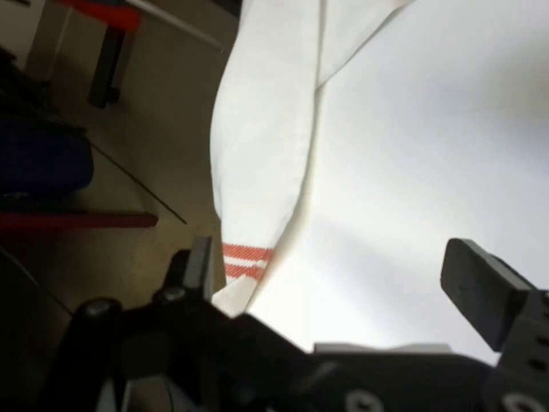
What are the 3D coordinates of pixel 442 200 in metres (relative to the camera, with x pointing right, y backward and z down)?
(0.095, -0.247, -0.003)

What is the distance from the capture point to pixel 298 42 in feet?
0.937

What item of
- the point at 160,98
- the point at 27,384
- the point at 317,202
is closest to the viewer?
the point at 317,202

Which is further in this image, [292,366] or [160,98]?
[160,98]

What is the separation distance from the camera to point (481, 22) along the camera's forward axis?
0.771ft

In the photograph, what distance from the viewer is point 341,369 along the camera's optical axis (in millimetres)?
82

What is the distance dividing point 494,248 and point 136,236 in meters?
1.356

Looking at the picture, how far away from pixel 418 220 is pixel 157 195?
1233 millimetres

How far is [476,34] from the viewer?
236 mm

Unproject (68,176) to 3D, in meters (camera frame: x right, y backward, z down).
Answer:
(-0.738, -1.461, -0.106)

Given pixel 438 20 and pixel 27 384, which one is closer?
pixel 438 20

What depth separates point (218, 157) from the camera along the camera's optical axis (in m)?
0.319

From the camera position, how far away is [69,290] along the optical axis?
1.639 metres

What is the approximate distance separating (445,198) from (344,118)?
79 mm

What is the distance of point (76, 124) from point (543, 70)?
1.671 m

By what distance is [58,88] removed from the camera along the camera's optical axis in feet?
5.476

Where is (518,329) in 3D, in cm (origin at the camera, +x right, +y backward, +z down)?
(5.6, -10.0, 2.8)

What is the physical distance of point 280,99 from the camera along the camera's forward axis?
0.964 ft

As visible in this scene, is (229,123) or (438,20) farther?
(229,123)

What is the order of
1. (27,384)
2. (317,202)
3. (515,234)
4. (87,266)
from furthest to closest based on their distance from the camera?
1. (27,384)
2. (87,266)
3. (317,202)
4. (515,234)

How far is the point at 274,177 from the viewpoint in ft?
0.982

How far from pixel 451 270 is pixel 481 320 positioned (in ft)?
0.075

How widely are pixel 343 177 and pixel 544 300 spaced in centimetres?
16.3
